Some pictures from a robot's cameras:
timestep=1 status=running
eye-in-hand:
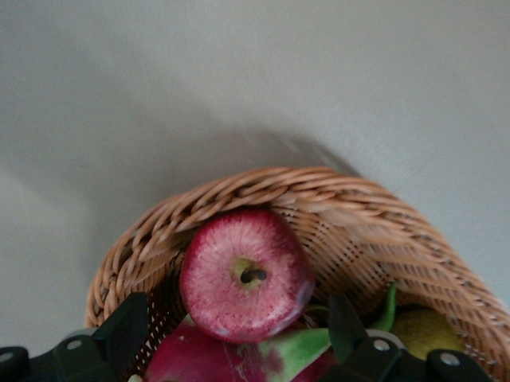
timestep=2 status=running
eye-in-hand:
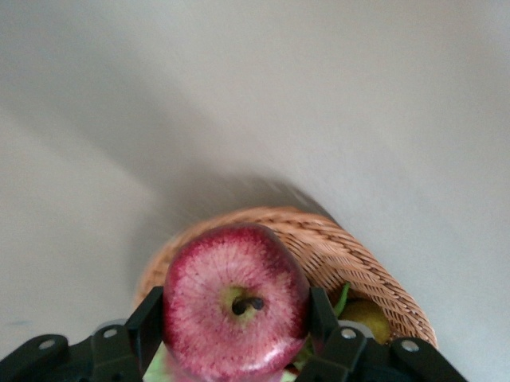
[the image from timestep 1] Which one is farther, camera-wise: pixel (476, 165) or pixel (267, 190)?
Pixel (476, 165) sits farther back.

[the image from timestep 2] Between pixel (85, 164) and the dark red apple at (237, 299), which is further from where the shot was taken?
Pixel (85, 164), by depth.

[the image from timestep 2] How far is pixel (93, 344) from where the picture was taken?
Its depth is about 10.7 centimeters.

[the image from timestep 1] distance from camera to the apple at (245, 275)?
That's 15.4 centimeters.

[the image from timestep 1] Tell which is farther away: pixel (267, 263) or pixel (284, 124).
Pixel (284, 124) is the more distant one.

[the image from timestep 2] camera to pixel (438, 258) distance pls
The depth is 36.4 centimeters.

